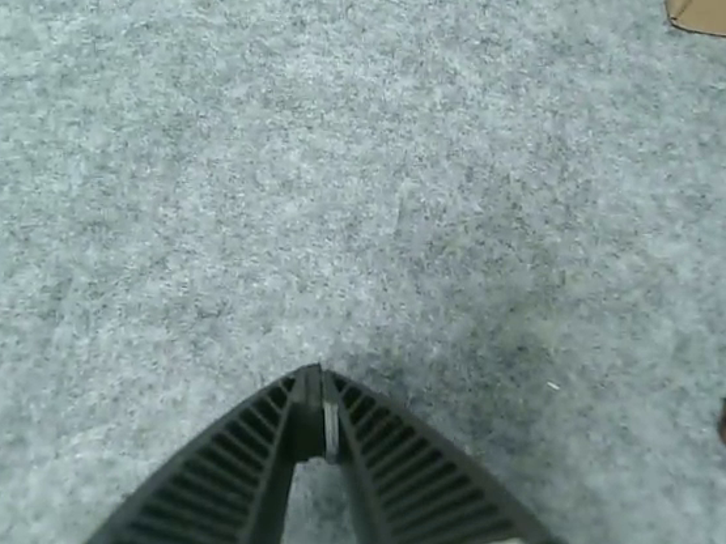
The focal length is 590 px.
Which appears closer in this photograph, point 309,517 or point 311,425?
point 311,425

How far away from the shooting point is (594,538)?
16.3 cm

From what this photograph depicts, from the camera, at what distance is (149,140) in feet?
0.645

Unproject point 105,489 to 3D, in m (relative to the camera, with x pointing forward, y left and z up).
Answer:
(0.153, 0.067, -0.057)

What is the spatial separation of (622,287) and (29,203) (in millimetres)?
191

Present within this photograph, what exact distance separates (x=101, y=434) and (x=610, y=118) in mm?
203

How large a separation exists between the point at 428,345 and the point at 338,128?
0.272 ft

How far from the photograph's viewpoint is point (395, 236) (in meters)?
0.193

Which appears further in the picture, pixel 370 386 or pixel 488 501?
pixel 370 386

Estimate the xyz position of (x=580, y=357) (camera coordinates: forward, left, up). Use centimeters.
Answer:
(18.4, -6.7, -2.7)

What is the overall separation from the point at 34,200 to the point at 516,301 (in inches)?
6.07

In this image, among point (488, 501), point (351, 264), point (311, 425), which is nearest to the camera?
point (488, 501)

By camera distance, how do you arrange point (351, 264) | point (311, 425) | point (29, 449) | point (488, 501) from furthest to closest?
point (351, 264), point (29, 449), point (311, 425), point (488, 501)

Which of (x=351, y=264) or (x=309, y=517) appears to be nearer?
(x=309, y=517)

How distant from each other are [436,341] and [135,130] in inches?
4.77

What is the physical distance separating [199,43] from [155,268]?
89 millimetres

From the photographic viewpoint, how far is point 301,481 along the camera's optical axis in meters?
0.159

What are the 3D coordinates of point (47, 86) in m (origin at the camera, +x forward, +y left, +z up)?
(0.201, 0.107, 0.063)

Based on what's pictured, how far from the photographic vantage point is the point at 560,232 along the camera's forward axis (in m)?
0.201

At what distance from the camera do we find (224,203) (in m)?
0.191

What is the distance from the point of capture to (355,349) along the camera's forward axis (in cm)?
17.6

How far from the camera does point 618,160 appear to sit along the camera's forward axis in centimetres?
21.6

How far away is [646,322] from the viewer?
191 mm
